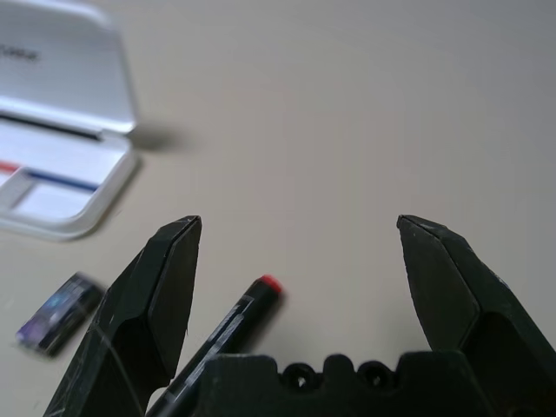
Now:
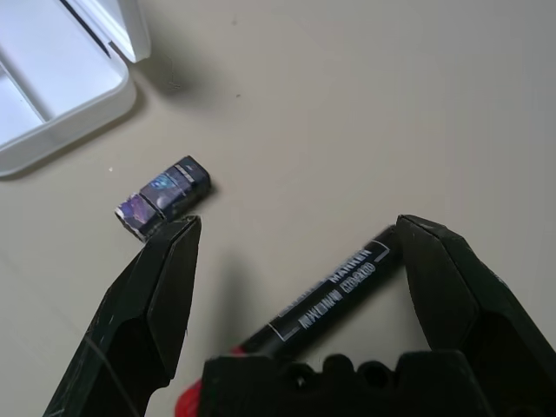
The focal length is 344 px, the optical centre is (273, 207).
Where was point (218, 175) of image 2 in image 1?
[109, 281]
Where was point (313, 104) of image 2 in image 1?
[182, 203]
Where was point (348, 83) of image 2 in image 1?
[209, 179]
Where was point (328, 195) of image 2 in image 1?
[205, 271]
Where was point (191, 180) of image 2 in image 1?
[81, 292]
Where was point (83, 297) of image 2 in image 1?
out of view
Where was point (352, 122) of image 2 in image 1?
[216, 208]
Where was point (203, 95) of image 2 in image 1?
[89, 220]
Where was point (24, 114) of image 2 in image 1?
out of view
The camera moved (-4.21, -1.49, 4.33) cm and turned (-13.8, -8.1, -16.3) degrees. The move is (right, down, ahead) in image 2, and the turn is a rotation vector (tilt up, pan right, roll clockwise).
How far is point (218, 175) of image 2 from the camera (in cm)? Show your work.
In image 1: (109, 281)
Lens distortion: small
With the camera's turn undone = (109, 281) rotated by (13.8, 8.1, 16.3) degrees = (164, 157)
Shift in x = 164 − 218 = -54 px
Pixels from centre = 164 − 273 = -109 px
Depth = (focal length × move right − pixels from centre × move ahead) ÷ shift = (344 × (-4.21) − (-109) × 4.33) ÷ (-54) = (-1448.24 − (-471.97)) ÷ (-54) = -976.27 ÷ (-54) = 18.1 cm
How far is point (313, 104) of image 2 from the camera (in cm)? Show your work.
In image 1: (182, 203)
Lens distortion: small
With the camera's turn undone = (182, 203) rotated by (13.8, 8.1, 16.3) degrees = (246, 101)
Shift in x = 246 − 313 = -67 px
Pixels from centre = 246 − 273 = -27 px
Depth = (focal length × move right − pixels from centre × move ahead) ÷ shift = (344 × (-4.21) − (-27) × 4.33) ÷ (-67) = (-1448.24 − (-116.91)) ÷ (-67) = -1331.33 ÷ (-67) = 19.9 cm
